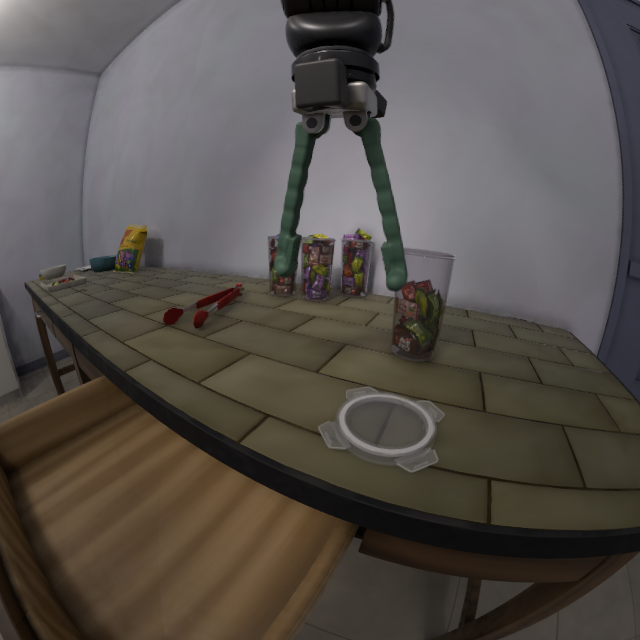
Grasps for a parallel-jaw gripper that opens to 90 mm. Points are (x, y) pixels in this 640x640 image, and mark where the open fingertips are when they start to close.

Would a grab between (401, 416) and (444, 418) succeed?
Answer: Yes

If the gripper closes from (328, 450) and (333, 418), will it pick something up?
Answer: No

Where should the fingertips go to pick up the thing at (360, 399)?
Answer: [[410, 432], [443, 437]]

